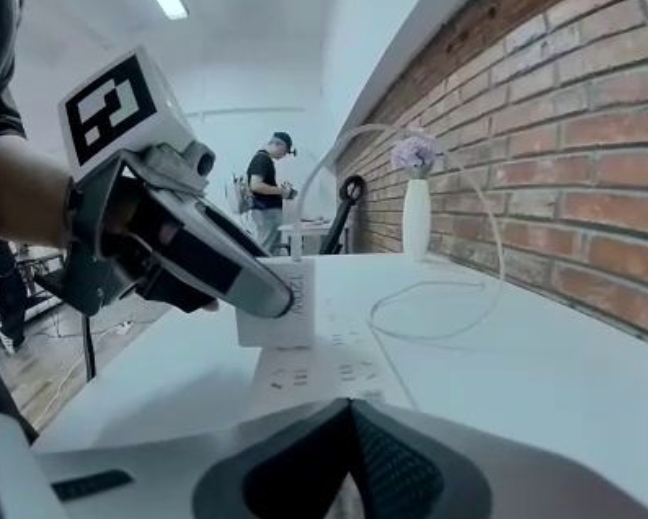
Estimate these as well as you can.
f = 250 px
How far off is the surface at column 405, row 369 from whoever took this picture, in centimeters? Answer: Its depth is about 19.1 cm.
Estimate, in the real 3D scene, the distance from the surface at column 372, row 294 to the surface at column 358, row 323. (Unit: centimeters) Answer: I get 11.5 cm.
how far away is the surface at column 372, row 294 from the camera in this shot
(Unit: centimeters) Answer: It's roughly 38.8 cm from the lens.
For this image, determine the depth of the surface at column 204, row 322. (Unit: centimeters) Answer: Its depth is about 30.3 cm.
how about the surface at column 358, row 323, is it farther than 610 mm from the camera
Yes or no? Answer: no
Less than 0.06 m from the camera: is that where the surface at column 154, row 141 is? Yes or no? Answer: no
